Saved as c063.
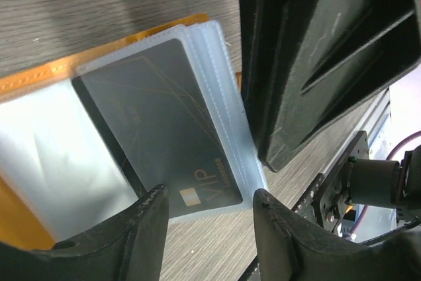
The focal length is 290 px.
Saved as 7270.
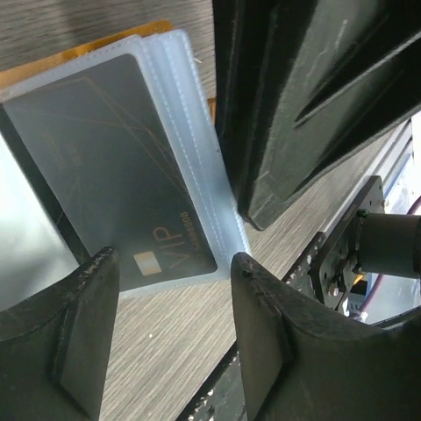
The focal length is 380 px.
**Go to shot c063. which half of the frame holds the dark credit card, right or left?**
left

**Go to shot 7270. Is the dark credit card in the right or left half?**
left

